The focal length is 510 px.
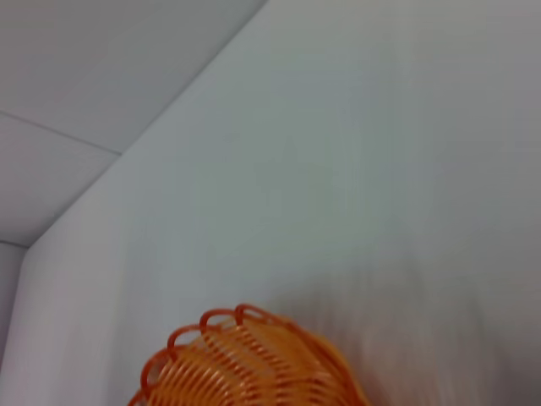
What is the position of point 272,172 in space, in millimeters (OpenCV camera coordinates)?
(-2, -22, 344)

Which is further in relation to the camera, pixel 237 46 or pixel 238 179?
pixel 237 46

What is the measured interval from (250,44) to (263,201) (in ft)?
0.48

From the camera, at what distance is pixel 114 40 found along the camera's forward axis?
0.44 metres

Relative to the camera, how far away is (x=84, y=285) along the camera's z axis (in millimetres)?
593

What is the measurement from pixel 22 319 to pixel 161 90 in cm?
48.3

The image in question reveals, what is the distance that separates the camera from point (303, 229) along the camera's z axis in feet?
0.99

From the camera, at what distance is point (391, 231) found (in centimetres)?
24.8

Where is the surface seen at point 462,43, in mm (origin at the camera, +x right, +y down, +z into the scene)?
(88, -75, 242)

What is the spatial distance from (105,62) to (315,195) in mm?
271

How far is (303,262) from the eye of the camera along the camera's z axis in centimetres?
29.6

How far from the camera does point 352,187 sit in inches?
10.94

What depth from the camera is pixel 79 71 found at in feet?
1.56

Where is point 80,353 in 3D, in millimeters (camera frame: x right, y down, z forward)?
(-206, 158, 545)

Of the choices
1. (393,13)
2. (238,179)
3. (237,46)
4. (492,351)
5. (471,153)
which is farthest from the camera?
(237,46)

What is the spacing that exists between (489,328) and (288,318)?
4.76 inches

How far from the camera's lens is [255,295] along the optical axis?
0.32 metres

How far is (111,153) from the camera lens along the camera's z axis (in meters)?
0.61

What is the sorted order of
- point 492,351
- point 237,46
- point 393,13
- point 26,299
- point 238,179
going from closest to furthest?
point 492,351, point 393,13, point 238,179, point 237,46, point 26,299

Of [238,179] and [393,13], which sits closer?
[393,13]

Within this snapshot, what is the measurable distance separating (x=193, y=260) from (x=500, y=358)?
0.26 meters

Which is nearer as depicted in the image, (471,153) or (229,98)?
(471,153)

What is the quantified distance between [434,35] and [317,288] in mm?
144
